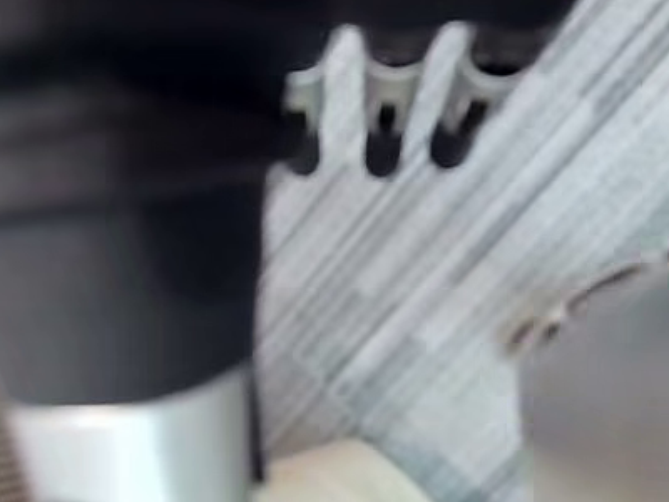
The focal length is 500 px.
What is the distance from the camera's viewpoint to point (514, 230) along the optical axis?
59.4 cm

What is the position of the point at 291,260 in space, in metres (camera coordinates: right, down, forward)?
(-0.060, 0.013, 0.694)

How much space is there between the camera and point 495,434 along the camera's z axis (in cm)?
55.0

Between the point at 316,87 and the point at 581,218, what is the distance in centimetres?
51.4

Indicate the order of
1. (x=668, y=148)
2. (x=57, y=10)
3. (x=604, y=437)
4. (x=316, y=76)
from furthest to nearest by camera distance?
1. (x=668, y=148)
2. (x=604, y=437)
3. (x=316, y=76)
4. (x=57, y=10)

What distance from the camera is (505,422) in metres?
0.549

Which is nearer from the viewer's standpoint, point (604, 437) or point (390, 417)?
point (604, 437)

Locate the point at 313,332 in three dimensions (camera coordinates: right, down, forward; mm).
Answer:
(-28, 107, 658)

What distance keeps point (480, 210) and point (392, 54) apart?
51.6cm

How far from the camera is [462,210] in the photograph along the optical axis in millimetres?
622

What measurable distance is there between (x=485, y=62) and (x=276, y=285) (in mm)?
576

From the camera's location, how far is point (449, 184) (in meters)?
0.635

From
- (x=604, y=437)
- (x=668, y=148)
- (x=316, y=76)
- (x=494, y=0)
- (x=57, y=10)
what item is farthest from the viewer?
(x=668, y=148)

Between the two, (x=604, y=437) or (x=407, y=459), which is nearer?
(x=604, y=437)

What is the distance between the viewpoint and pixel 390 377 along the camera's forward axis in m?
0.607

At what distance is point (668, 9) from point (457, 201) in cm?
29.9

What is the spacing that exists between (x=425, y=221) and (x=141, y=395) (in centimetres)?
60.1

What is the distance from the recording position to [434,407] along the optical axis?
58.0 cm

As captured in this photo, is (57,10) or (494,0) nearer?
(57,10)

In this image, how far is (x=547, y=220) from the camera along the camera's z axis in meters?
0.583

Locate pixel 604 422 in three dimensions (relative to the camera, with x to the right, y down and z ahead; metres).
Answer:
(0.093, 0.059, 0.176)

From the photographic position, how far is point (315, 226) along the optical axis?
69.3 centimetres

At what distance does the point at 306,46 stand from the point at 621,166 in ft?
1.950
